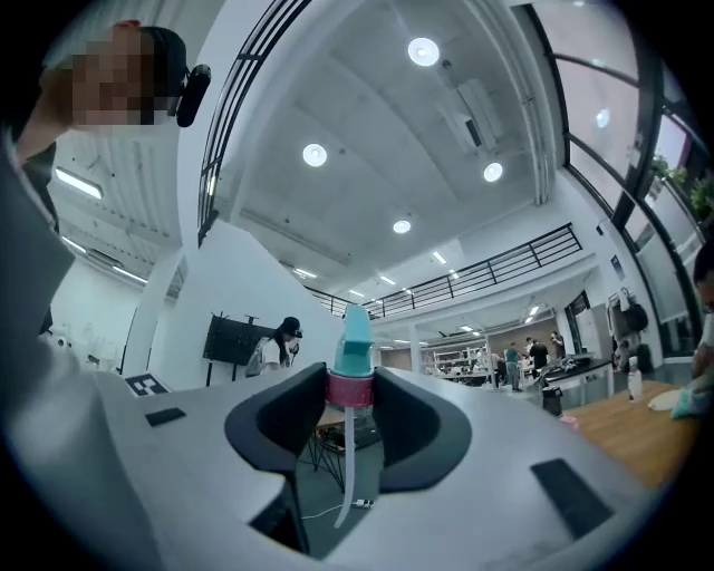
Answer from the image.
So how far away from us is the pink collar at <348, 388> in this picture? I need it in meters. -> Approx. 0.087m.
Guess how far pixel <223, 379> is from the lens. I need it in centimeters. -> Approx. 189.9cm.
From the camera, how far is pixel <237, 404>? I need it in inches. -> Approx. 2.2in.
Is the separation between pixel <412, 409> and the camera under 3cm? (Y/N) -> N.
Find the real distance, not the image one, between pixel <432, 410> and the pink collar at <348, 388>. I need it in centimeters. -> Approx. 4.6cm.
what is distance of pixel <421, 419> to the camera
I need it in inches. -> Approx. 2.4in.
